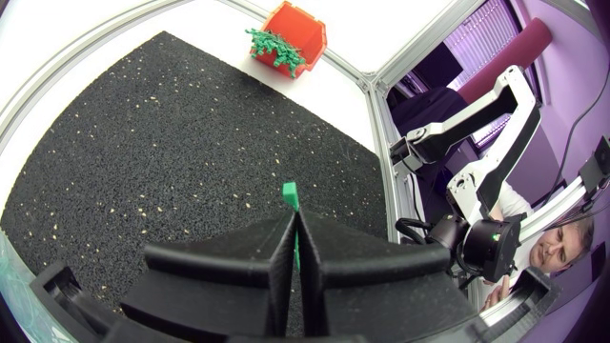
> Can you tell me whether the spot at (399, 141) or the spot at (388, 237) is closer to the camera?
The spot at (388, 237).
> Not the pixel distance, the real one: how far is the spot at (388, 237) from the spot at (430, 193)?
Approx. 2481 mm.
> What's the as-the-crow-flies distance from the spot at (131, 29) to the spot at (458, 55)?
Approx. 3090 mm.
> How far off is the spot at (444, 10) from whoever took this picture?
Approx. 474 mm.
